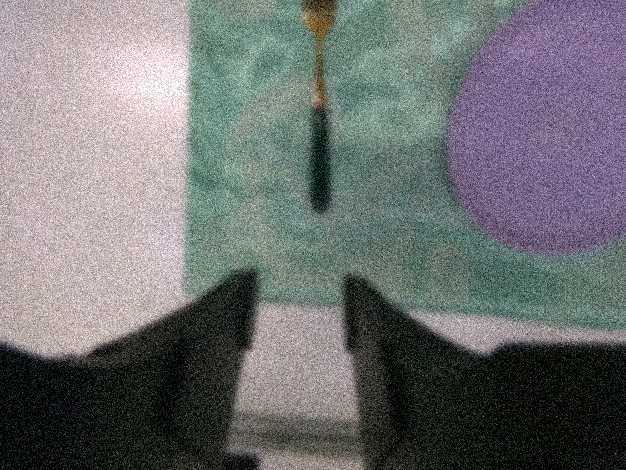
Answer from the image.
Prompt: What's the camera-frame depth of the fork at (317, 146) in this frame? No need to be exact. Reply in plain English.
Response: The fork at (317, 146) sits about 30 cm away.

